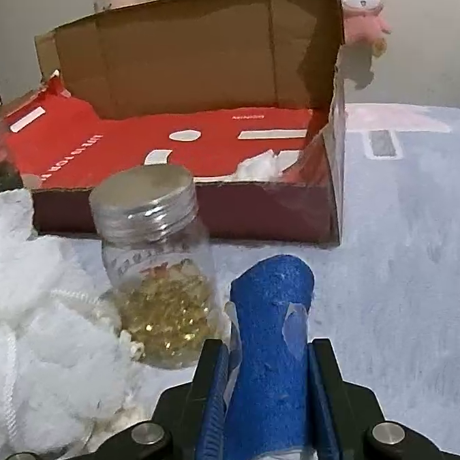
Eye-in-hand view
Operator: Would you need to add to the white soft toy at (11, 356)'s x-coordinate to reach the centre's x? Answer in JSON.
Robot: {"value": "yes"}
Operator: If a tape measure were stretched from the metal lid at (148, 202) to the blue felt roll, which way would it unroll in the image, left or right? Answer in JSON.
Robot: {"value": "right"}
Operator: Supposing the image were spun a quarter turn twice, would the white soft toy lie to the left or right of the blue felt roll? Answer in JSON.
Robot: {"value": "right"}
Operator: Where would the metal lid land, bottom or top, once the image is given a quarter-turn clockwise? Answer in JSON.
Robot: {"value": "top"}
